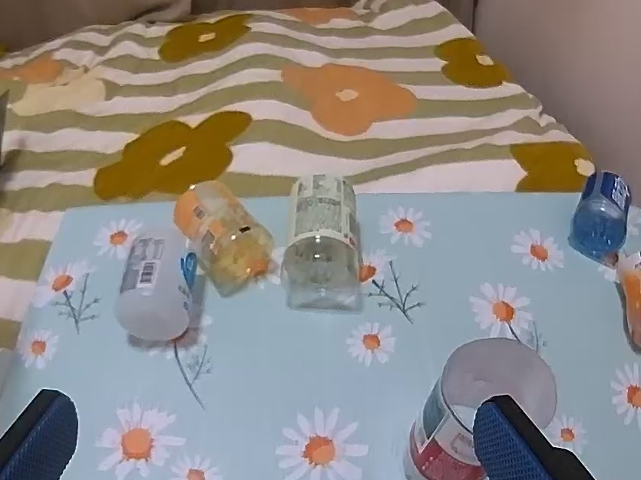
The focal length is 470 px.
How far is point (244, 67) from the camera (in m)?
1.00
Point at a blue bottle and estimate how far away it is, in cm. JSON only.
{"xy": [598, 225], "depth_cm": 40.4}
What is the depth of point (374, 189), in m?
0.68
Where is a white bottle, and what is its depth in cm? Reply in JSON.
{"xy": [159, 274], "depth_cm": 35.0}
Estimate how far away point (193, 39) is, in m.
1.21
